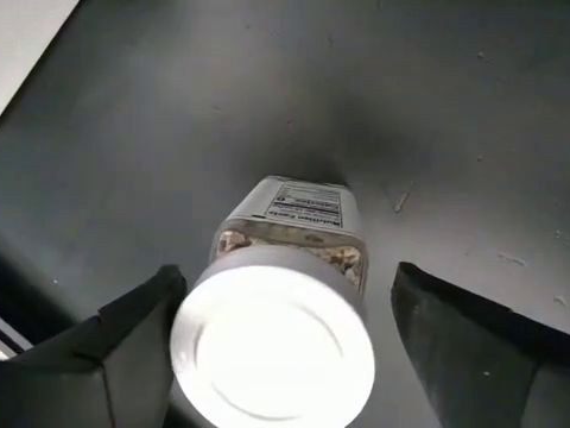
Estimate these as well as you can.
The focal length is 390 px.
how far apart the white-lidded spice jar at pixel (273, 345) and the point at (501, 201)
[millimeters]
Around 137 mm, point to point.
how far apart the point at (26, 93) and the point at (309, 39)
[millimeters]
Around 139 mm, point to point.
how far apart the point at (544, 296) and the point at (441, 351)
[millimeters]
Around 127 mm, point to point.
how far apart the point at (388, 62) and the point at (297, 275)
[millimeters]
Around 121 mm, point to point.
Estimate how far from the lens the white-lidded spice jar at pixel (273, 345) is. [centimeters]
That's 7.7 cm.
